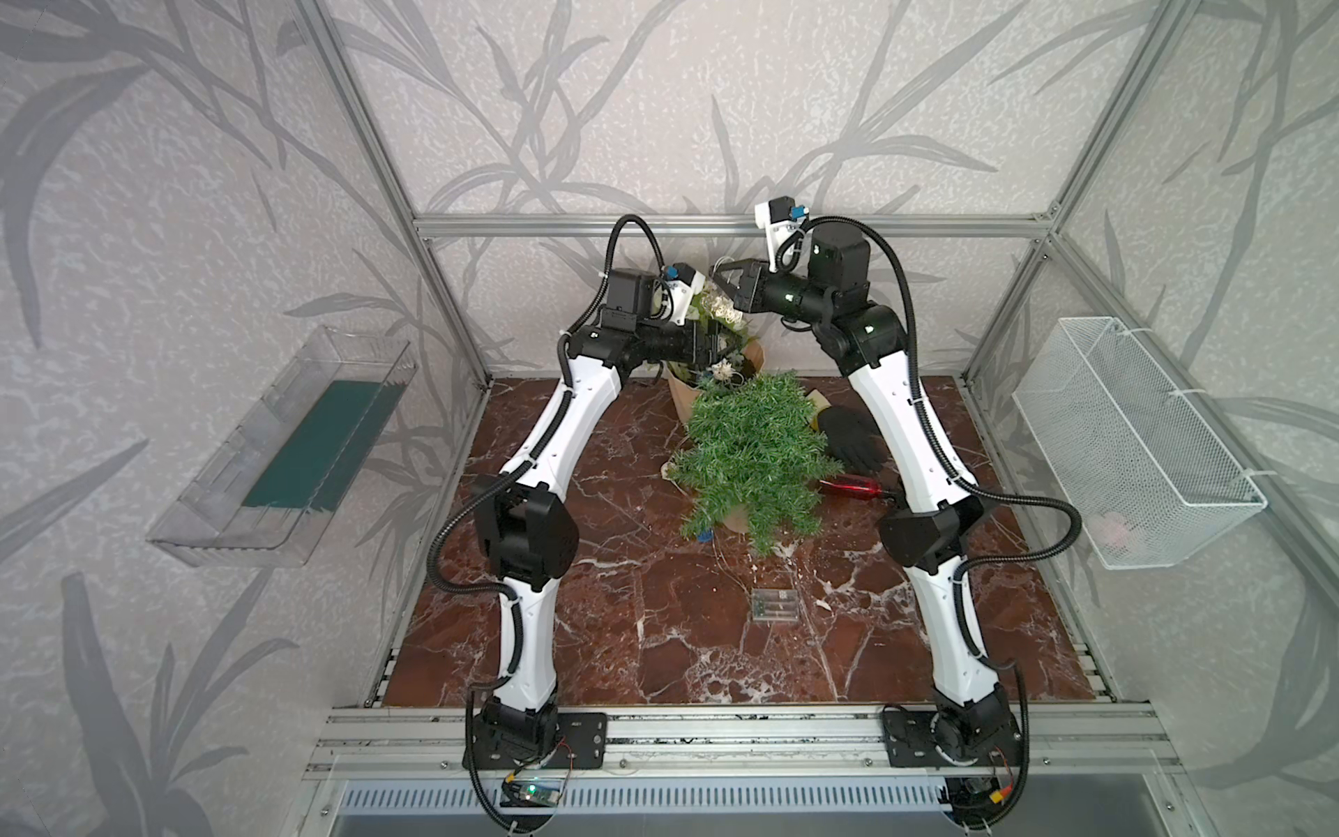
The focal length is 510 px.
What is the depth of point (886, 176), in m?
0.922
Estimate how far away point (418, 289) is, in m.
1.020
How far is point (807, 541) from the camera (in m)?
0.965
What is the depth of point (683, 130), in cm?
85.7
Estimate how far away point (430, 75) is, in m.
0.789
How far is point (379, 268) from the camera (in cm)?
90.8
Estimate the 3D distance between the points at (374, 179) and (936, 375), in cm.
121.7
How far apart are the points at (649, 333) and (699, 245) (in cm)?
36.8
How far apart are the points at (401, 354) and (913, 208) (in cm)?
91.6
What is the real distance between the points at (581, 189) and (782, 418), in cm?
57.2
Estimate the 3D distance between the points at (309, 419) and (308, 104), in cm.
45.1
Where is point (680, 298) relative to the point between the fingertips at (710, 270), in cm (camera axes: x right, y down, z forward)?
-4.5, 3.1, 3.8
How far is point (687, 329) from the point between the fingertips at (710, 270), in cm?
8.9
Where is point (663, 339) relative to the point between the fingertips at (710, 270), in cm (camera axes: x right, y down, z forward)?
-6.8, 9.7, 0.7
